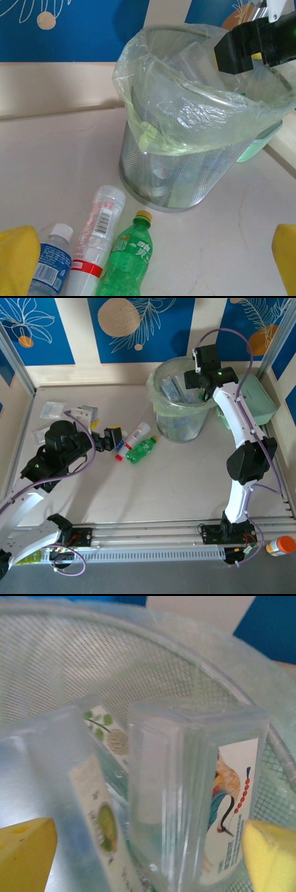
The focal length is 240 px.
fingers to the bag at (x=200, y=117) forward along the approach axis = 21.4 centimeters.
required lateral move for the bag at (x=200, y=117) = Right.
